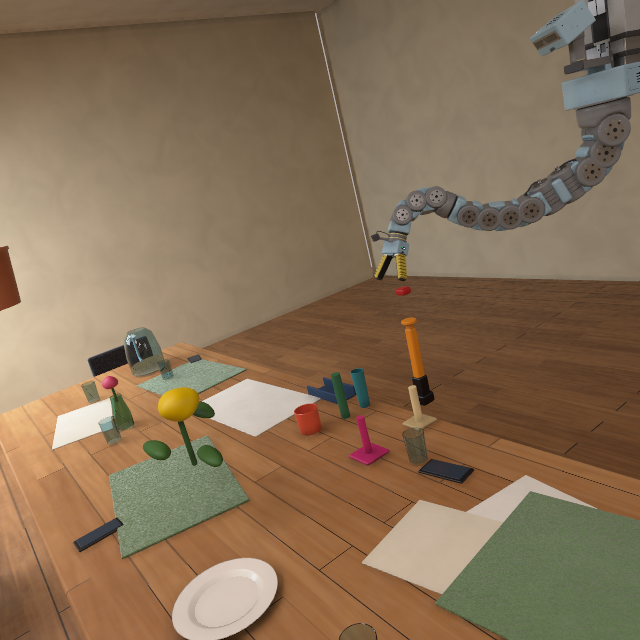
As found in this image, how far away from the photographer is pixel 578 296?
519.9 cm

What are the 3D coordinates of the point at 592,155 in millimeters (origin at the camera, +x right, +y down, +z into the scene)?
(863, -521, 1785)

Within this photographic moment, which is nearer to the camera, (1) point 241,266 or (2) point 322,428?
(2) point 322,428

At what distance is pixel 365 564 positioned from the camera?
53.67 inches

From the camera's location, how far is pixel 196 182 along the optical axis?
6458mm

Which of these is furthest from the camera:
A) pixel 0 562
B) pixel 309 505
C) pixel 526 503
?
pixel 0 562

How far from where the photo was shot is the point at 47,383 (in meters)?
5.724

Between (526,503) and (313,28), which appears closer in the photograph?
(526,503)

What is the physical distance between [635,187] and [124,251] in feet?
16.433

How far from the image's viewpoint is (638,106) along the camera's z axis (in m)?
4.688

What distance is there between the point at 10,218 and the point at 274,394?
13.757 ft

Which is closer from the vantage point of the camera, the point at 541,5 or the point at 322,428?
the point at 322,428

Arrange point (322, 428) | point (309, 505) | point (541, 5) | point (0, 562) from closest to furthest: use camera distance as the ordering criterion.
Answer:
1. point (309, 505)
2. point (322, 428)
3. point (0, 562)
4. point (541, 5)

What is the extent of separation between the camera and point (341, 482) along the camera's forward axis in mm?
1738

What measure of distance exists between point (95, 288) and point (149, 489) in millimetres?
4413

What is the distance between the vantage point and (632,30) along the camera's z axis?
5.640ft

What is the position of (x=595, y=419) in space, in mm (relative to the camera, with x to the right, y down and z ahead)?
(1550, 560, 3170)

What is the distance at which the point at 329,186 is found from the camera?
7.527 metres

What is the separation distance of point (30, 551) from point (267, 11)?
6149 mm

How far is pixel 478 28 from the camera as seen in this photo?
5.582 m

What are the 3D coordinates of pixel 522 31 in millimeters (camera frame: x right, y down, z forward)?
(1884, -2684, 5243)

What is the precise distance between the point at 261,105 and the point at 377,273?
551.8 cm

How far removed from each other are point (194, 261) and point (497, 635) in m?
5.863
